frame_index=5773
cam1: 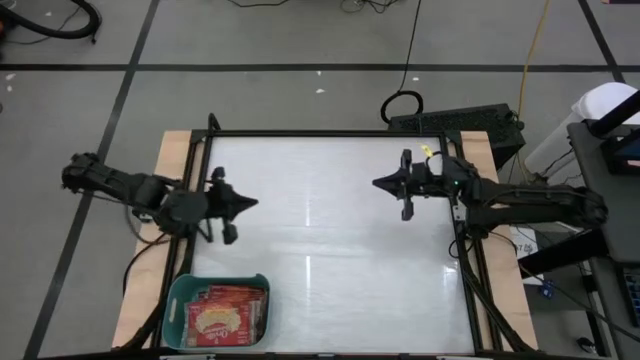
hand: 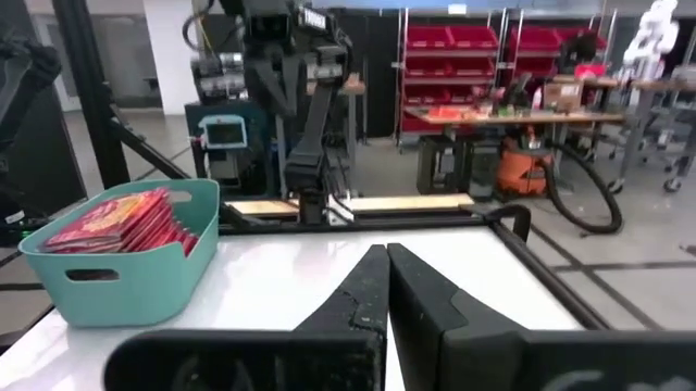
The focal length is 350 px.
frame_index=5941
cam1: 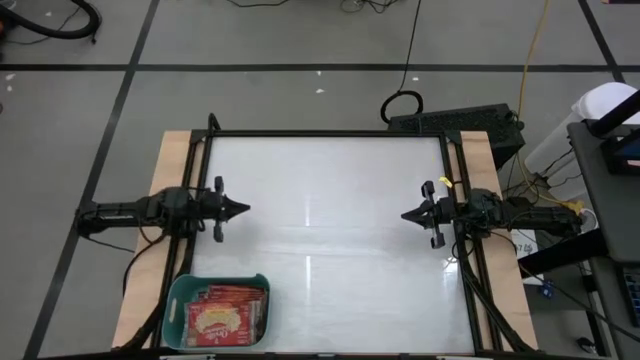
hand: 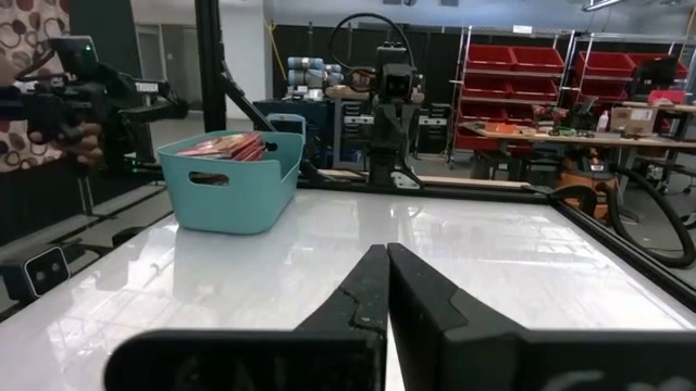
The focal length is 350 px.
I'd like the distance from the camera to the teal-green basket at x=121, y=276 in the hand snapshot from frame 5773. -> 409 millimetres
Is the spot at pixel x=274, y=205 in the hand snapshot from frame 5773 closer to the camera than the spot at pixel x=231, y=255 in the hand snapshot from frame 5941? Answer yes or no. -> No
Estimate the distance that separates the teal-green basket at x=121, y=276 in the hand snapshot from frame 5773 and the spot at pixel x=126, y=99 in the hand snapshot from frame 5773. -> 4822 millimetres
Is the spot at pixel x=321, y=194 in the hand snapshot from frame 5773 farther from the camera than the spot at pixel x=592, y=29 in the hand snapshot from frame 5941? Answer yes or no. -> No
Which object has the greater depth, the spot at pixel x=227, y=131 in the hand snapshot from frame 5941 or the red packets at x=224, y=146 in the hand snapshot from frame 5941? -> The spot at pixel x=227, y=131 in the hand snapshot from frame 5941
